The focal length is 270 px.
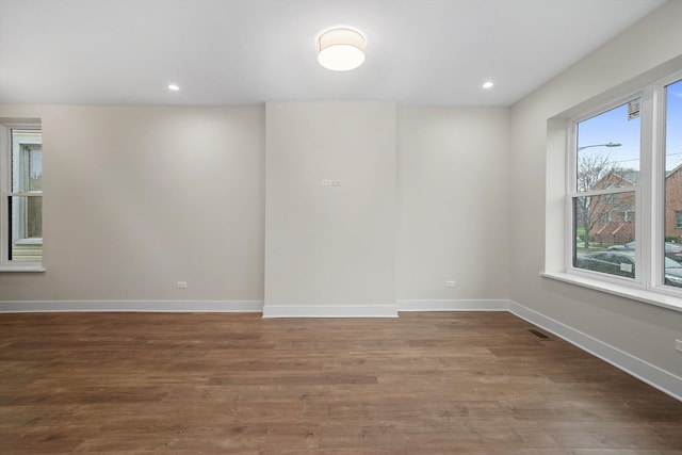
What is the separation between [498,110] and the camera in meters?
3.82

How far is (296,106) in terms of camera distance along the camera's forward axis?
11.7 feet

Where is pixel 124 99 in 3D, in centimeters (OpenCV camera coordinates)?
(-290, -171, 360)

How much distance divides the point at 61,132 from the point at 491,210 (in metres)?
6.15

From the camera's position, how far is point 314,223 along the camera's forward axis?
3.60 metres

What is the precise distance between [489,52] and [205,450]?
377cm

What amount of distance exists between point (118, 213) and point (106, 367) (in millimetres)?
2320

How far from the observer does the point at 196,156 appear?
3824mm

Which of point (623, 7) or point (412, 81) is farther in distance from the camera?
point (412, 81)

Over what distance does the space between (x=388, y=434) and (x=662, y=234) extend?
2.73 metres

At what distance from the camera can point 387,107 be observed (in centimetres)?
358

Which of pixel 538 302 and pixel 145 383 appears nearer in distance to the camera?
pixel 145 383

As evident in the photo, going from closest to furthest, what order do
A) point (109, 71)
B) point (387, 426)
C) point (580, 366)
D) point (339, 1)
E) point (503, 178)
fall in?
point (387, 426) < point (339, 1) < point (580, 366) < point (109, 71) < point (503, 178)

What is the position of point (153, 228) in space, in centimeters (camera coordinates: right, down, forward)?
(-265, 2, 382)

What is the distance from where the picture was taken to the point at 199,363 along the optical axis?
238cm

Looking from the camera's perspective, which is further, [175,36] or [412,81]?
[412,81]

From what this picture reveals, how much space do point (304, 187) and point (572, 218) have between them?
3.25 m

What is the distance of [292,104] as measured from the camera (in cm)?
357

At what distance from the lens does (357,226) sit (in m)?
3.60

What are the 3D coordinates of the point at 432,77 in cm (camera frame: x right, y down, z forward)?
(102, -169, 302)

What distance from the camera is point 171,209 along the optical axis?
3822 millimetres

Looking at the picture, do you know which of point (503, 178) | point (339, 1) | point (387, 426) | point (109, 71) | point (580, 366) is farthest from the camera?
point (503, 178)

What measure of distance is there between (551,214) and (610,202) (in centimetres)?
55
